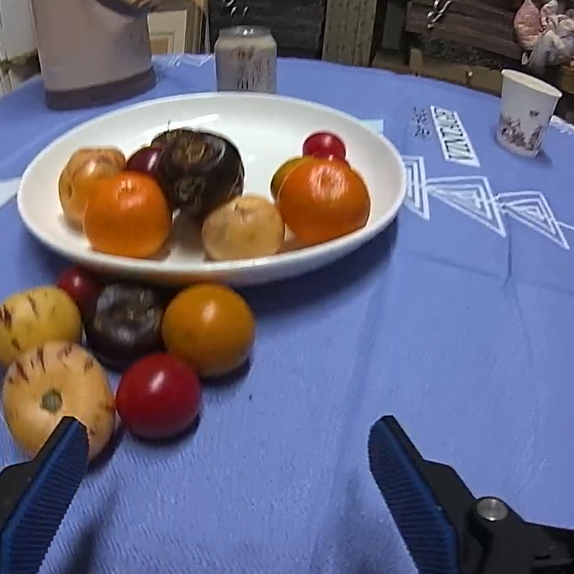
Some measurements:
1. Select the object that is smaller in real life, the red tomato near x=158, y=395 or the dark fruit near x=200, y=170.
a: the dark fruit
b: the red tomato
b
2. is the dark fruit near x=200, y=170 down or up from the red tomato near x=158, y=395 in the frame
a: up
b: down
a
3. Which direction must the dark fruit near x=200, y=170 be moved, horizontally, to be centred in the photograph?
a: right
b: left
a
